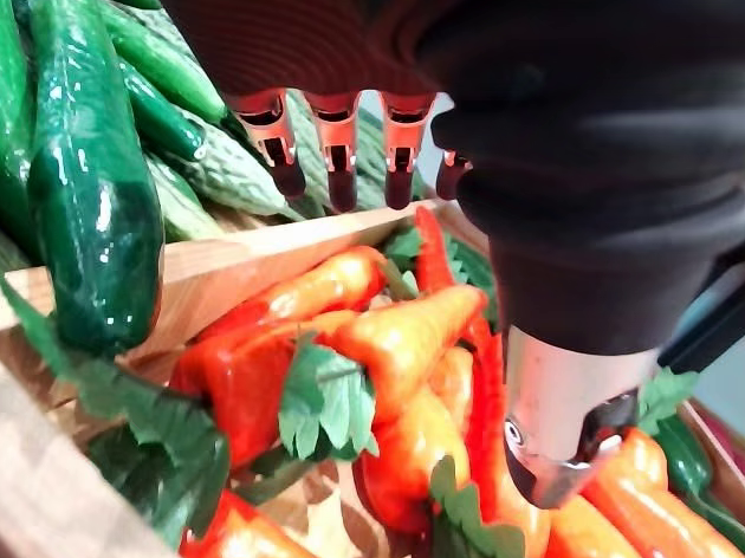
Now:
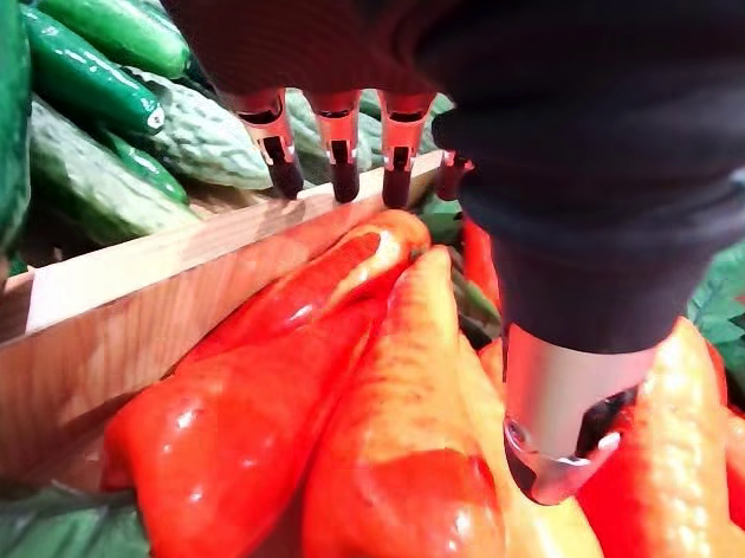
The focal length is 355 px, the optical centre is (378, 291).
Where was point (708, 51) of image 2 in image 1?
on the gripper
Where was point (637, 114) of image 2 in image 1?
on the gripper
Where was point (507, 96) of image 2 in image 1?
on the gripper
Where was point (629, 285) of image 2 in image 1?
on the gripper
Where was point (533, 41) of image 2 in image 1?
on the gripper
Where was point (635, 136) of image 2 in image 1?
on the gripper
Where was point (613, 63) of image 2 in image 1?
on the gripper
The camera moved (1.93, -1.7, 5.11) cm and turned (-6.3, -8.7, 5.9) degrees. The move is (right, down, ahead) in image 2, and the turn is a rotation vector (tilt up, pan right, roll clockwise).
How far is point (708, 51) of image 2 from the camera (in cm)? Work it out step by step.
Match in image 1: it moves with the camera, so can't triangulate
Depth by eye ≈ 3.7 cm
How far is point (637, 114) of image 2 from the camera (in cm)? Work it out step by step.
Match in image 1: it moves with the camera, so can't triangulate
Depth by eye ≈ 4.2 cm
